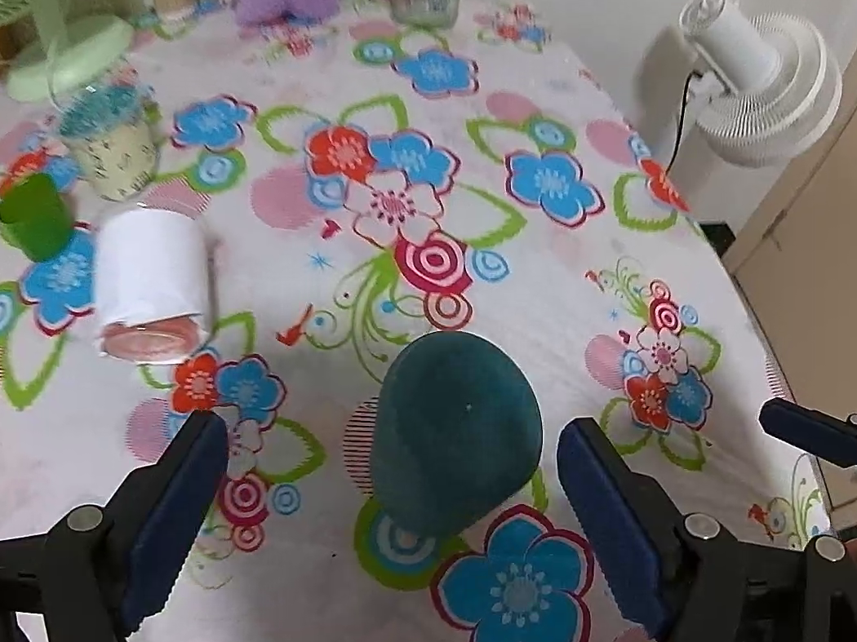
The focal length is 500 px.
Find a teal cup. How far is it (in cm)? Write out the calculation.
Position in the image: (458, 427)
Opposite edges: (376, 425), (541, 447)
Span in the image = √((541 - 376)² + (447 - 425)²) = 166 px
Real span ≈ 5.5 cm
Depth = focal length · real span / span in the image = 500 · 5.5 / 166 = 16.6 cm
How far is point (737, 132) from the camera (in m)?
0.593
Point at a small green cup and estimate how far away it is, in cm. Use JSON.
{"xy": [37, 220], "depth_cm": 28.2}
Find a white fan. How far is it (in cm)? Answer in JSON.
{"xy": [771, 84], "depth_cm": 54.0}
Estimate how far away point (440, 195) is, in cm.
35.9
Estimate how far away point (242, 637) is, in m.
0.191
